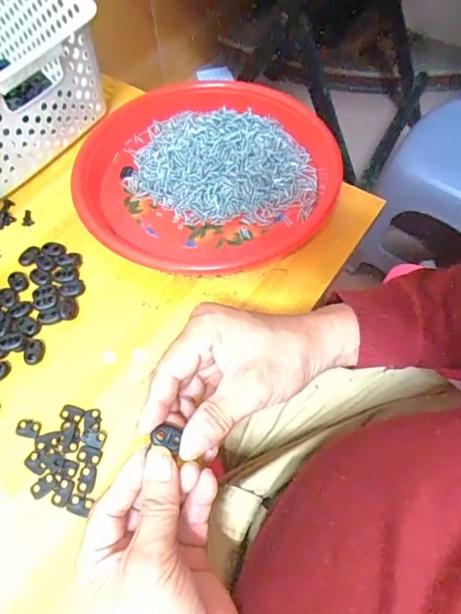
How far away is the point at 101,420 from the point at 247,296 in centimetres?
15.6

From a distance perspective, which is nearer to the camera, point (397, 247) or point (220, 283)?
point (220, 283)

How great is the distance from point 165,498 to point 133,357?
13.5 centimetres

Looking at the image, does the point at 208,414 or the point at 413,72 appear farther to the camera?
the point at 413,72

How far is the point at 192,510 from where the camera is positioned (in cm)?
27.6

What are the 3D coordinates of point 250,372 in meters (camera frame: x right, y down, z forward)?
(0.012, 0.039, 0.267)

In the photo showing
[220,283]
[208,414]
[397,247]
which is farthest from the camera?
[397,247]

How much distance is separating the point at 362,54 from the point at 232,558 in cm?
108.3

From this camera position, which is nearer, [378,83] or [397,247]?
[397,247]

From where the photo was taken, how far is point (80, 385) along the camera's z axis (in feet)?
1.151

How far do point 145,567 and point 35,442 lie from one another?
14.8 cm

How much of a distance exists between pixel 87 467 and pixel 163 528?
101mm

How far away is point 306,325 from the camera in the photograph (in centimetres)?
29.1

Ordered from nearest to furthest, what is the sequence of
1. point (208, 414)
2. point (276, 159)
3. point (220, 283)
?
1. point (208, 414)
2. point (220, 283)
3. point (276, 159)

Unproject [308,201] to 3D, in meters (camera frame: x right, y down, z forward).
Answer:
(0.076, -0.102, 0.431)

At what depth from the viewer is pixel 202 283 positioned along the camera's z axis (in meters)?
0.397

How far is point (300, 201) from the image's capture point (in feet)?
1.419

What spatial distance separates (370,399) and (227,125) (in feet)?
0.953

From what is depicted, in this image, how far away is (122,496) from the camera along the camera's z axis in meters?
0.264

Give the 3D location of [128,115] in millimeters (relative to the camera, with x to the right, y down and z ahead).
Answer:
(-111, -209, 485)

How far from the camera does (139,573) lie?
0.227 metres

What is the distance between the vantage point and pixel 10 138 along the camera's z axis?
40.9 cm

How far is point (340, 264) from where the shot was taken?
0.400 m
